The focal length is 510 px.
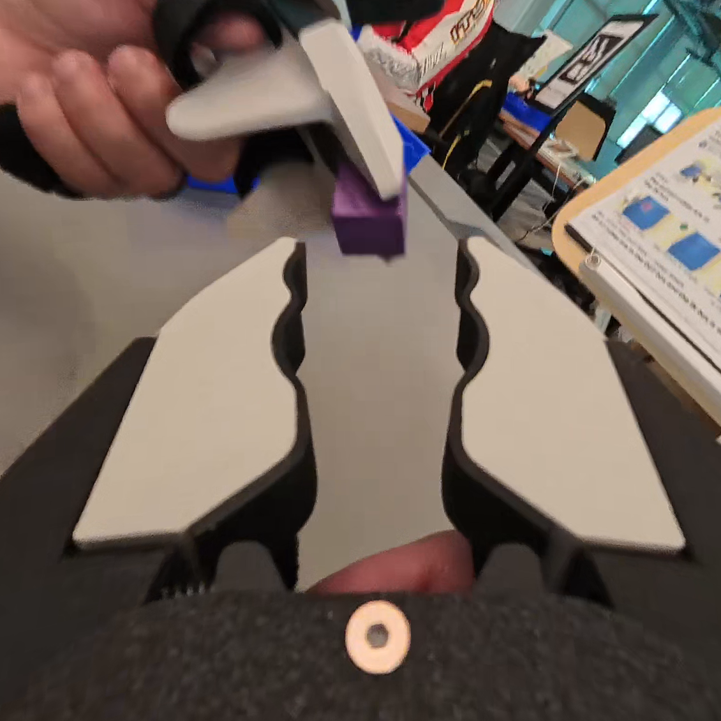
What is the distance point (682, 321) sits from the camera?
416mm

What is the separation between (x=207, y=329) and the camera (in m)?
0.095

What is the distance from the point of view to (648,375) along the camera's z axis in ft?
0.276

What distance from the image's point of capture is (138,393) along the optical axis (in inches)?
3.31

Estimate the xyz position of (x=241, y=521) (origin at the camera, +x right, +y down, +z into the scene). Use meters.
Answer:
(-0.015, 0.020, 0.071)

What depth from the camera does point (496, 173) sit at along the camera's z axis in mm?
2980

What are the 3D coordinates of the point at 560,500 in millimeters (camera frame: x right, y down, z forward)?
(26, 17, 68)

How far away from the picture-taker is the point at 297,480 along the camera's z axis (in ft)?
0.247

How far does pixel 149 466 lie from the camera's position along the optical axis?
0.243 feet

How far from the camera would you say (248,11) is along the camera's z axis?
0.148 meters

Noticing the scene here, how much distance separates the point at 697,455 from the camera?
0.238 ft

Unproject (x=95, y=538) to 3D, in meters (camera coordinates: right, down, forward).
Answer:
(-0.031, 0.020, 0.067)
